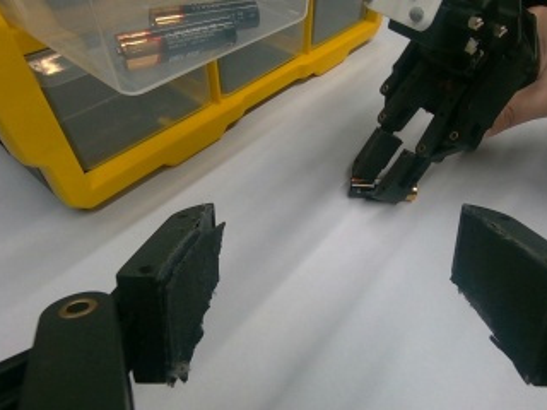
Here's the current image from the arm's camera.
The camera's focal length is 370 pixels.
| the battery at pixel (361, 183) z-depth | 0.268 m. |
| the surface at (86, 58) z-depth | 0.147 m. |
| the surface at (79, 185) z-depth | 0.241 m. |
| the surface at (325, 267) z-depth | 0.235 m. |
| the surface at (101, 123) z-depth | 0.242 m. |
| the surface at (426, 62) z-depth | 0.228 m. |
